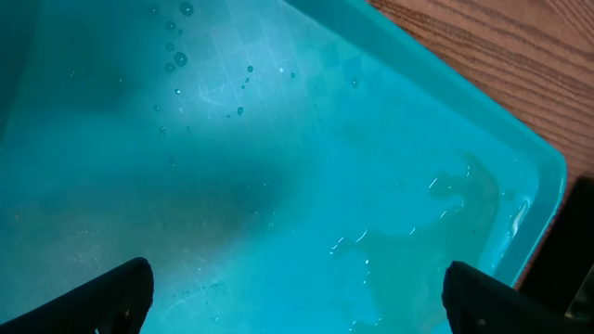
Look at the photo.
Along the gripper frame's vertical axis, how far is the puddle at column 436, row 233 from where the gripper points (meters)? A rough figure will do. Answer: 0.09 down
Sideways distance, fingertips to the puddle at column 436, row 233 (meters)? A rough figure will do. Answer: 0.11 to the right
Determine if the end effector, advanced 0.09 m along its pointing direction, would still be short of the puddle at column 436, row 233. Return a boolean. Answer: true
